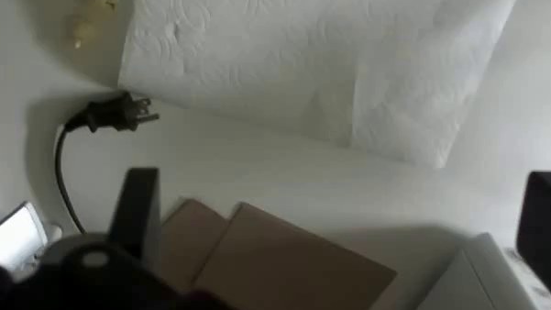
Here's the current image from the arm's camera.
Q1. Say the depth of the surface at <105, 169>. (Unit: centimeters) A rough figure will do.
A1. 56 cm

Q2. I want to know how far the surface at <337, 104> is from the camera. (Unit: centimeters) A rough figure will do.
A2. 53 cm

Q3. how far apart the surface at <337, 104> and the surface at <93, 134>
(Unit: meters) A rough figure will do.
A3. 0.20 m

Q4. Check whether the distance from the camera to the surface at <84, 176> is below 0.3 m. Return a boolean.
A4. false

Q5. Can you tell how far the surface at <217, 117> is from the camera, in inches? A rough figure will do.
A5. 21 in

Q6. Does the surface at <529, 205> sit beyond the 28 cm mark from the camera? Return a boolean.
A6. false

